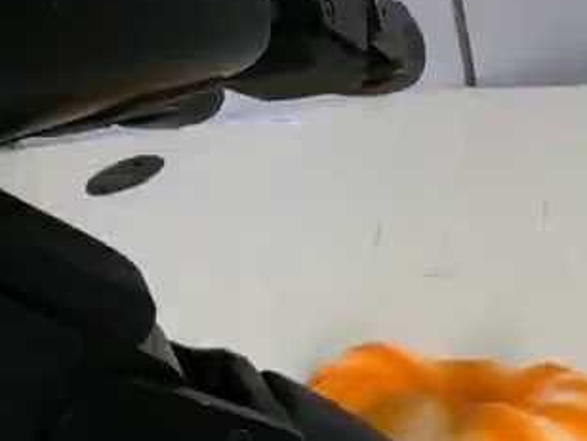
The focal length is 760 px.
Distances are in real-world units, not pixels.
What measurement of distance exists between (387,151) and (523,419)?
0.965 feet

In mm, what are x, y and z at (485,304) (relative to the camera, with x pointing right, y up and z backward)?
(80, -35, -316)

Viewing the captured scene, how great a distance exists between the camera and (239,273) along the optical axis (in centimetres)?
39.3

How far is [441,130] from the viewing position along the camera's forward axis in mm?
475

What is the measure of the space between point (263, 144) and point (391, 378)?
1.078 ft

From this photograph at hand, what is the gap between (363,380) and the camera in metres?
0.228

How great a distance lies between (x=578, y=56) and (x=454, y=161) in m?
0.116

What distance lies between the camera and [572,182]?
0.383 m

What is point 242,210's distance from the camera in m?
0.456

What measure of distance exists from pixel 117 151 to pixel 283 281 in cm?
28.1

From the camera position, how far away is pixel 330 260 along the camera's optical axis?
37.8cm

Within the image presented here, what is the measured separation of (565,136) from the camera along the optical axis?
0.426 metres

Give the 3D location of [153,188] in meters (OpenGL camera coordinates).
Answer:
(-0.097, 0.022, -0.521)

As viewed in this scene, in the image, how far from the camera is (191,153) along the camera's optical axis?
0.557 meters

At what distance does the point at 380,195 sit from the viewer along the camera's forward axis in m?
0.423

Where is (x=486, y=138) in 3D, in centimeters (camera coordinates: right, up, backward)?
(11.4, 4.9, -45.0)
